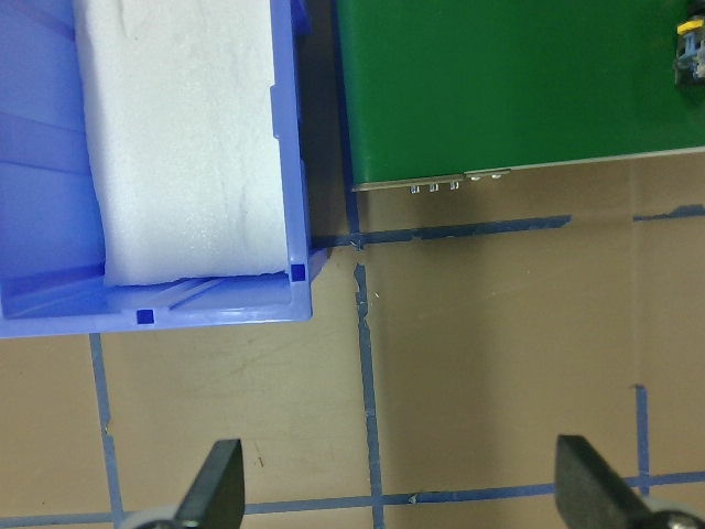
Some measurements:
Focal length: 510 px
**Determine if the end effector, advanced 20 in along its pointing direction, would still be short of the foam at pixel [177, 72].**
no

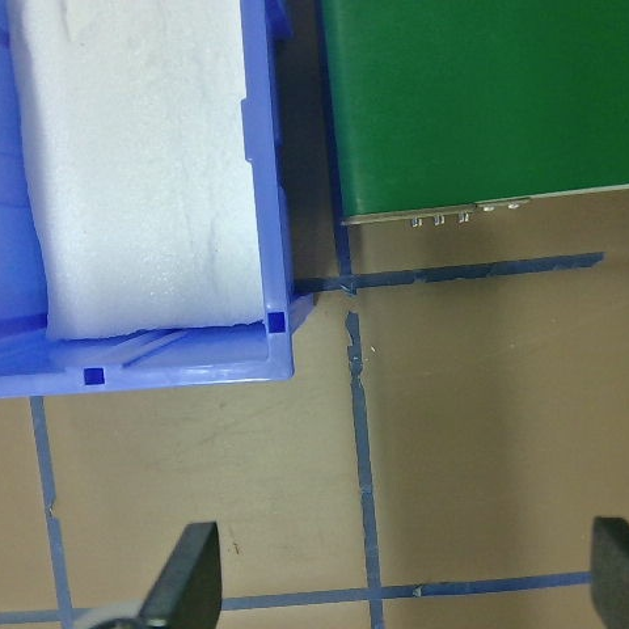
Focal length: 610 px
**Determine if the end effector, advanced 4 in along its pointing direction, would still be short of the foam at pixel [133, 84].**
yes

